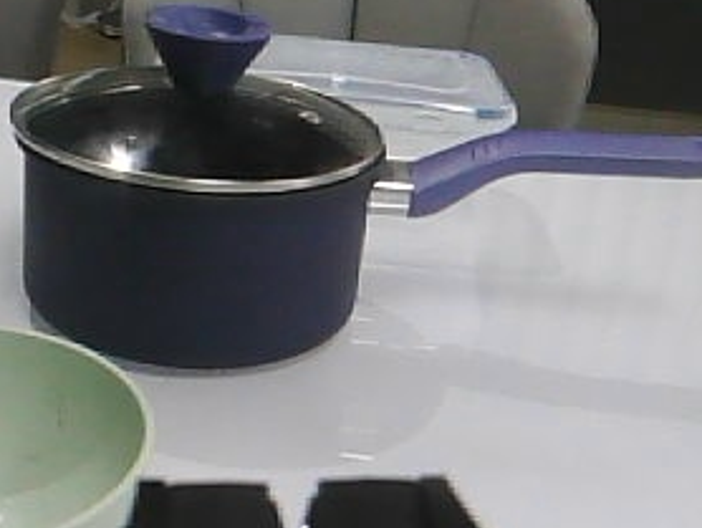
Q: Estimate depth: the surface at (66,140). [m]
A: ~0.549 metres
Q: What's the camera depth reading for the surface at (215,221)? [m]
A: ~0.514 metres
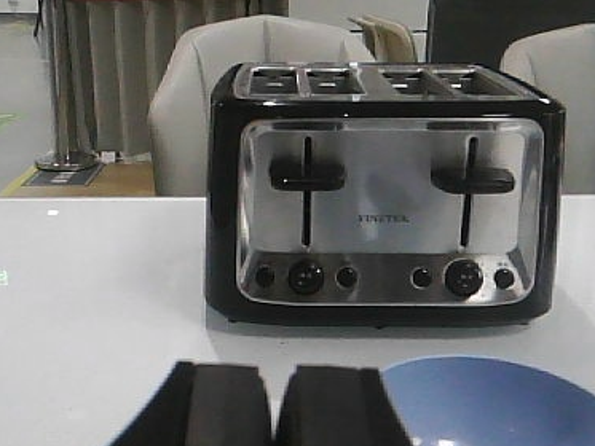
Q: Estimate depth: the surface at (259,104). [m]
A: ~0.550 metres
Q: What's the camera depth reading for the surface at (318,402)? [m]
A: ~0.103 metres
